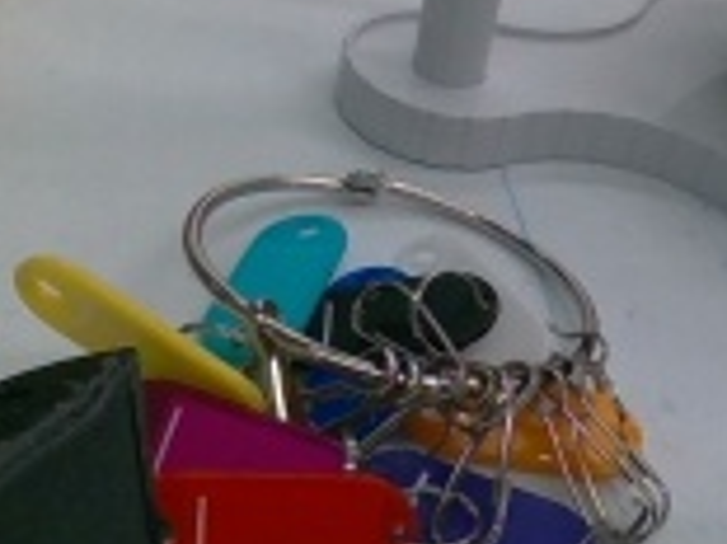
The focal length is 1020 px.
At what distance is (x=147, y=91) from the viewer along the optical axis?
28.1 centimetres

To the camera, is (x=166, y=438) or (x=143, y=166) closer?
(x=166, y=438)

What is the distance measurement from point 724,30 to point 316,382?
21.2 cm

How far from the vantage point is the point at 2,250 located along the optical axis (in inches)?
9.07

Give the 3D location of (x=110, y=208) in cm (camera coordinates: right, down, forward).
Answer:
(-5.5, -1.4, 24.4)

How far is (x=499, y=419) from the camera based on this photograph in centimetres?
18.6

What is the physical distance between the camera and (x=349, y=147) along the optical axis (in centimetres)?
27.3

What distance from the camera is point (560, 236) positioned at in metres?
0.256

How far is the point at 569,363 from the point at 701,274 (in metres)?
0.068

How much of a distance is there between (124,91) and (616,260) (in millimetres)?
134

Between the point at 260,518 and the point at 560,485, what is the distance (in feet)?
0.199

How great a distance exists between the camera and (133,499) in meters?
0.087

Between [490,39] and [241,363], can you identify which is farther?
[490,39]

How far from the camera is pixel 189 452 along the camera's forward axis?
0.174m

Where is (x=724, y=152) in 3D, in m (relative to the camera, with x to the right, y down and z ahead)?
(0.099, -0.033, 0.269)

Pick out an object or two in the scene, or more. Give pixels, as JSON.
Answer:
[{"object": "wire ring", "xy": [368, 185]}]

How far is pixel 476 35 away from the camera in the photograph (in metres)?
0.271
